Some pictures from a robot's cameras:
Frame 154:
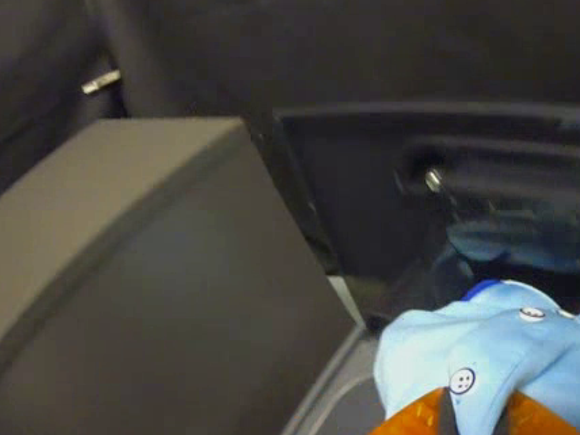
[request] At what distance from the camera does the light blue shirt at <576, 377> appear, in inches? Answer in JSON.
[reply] {"estimate_in": 4.5}
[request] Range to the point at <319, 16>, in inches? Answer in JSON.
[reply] {"estimate_in": 28.8}
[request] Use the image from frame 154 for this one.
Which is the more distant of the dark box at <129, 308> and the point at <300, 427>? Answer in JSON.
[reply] {"estimate": "point at <300, 427>"}
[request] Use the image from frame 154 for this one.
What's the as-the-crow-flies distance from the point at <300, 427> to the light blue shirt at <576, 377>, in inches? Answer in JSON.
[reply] {"estimate_in": 12.1}
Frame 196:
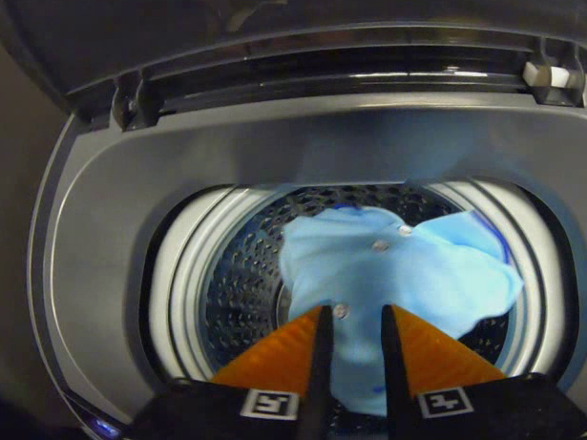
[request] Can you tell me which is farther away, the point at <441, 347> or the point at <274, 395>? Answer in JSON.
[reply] {"estimate": "point at <441, 347>"}
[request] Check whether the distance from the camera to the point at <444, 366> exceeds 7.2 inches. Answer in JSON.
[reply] {"estimate": false}
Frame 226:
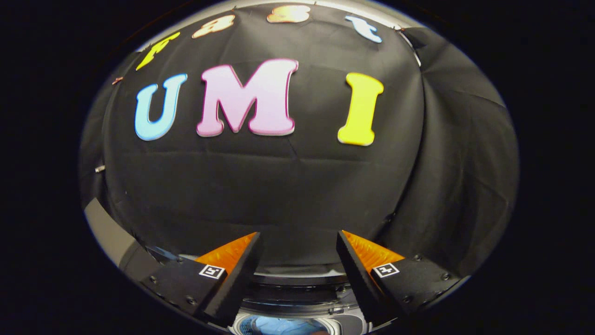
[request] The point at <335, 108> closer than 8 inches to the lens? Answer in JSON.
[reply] {"estimate": false}
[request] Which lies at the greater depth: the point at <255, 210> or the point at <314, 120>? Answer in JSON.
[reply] {"estimate": "point at <255, 210>"}
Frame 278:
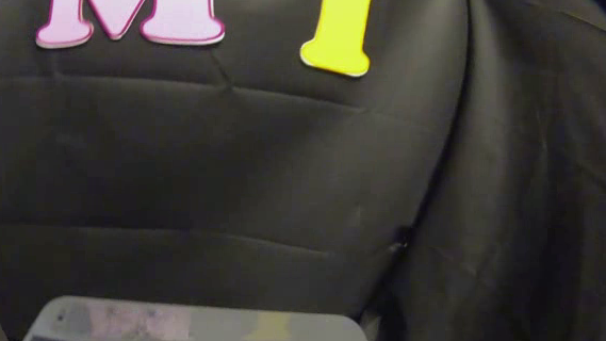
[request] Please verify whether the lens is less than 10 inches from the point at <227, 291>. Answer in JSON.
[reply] {"estimate": false}
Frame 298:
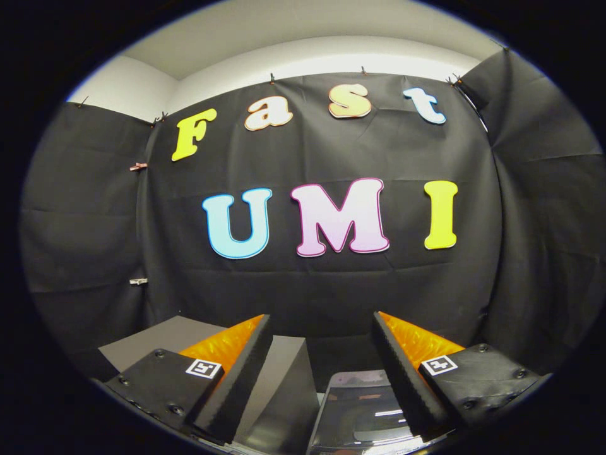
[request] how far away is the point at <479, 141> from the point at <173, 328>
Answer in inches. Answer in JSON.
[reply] {"estimate_in": 56.9}
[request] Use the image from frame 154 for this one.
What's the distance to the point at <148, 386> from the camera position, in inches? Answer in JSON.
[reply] {"estimate_in": 11.4}
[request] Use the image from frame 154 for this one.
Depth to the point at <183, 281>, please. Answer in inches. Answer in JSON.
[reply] {"estimate_in": 12.2}
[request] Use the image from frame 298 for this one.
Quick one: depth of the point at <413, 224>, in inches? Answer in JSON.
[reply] {"estimate_in": 28.6}
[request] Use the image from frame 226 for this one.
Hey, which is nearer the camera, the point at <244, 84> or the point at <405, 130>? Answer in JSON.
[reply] {"estimate": "point at <244, 84>"}
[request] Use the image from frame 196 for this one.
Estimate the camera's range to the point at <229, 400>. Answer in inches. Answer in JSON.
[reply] {"estimate_in": 2.7}
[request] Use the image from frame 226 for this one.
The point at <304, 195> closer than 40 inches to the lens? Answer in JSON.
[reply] {"estimate": true}
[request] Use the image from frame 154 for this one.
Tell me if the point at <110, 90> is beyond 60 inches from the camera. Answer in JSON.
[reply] {"estimate": false}
